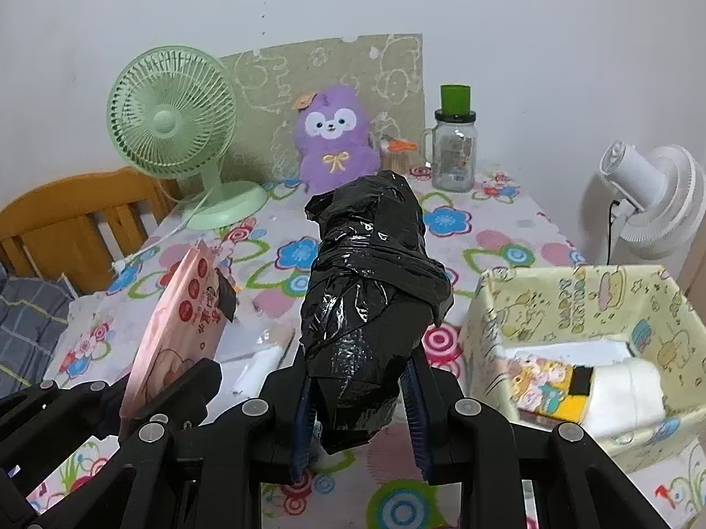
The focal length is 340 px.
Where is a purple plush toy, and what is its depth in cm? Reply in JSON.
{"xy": [333, 122], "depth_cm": 57.0}
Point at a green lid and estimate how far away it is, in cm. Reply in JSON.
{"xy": [453, 109], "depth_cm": 51.8}
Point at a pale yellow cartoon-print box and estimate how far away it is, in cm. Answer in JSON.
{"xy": [636, 305], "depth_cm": 24.7}
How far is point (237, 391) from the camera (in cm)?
27.9
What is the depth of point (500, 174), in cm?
64.7
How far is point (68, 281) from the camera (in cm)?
77.2
